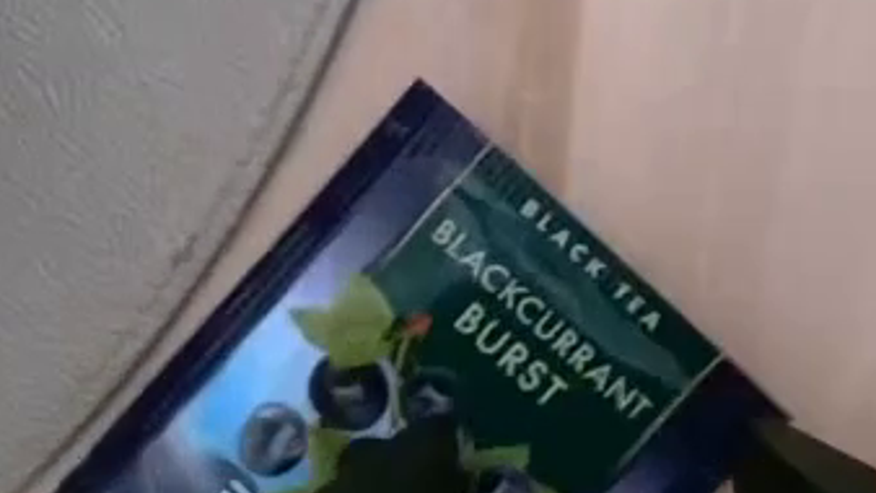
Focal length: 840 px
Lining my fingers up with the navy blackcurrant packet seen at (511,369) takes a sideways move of 12 mm to the left.
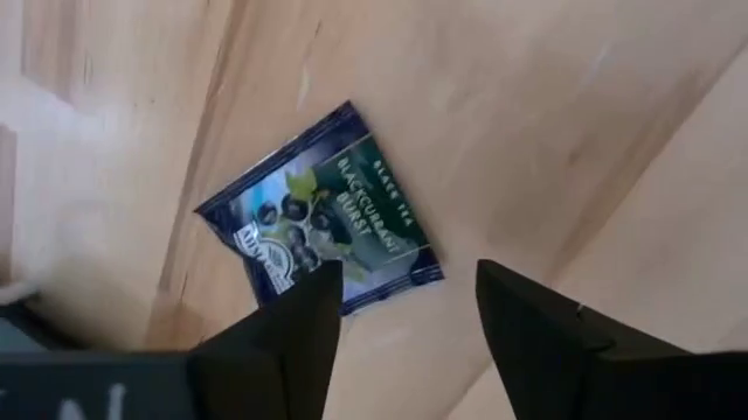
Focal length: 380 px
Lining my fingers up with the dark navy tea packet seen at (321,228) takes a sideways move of 30 mm to the left.
